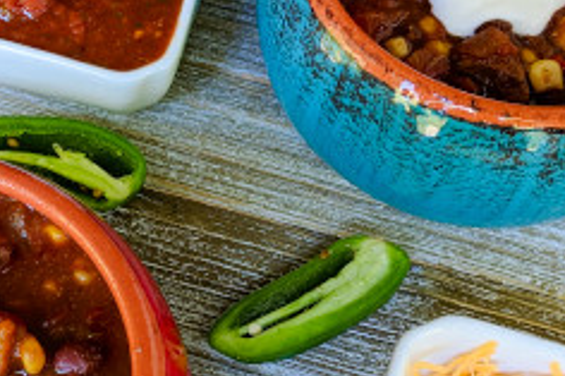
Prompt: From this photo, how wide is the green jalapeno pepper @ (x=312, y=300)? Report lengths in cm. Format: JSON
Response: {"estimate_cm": 2.2}

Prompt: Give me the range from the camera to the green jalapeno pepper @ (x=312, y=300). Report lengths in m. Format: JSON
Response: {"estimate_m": 0.437}

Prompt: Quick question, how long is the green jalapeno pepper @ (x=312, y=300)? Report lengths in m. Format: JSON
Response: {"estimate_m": 0.059}

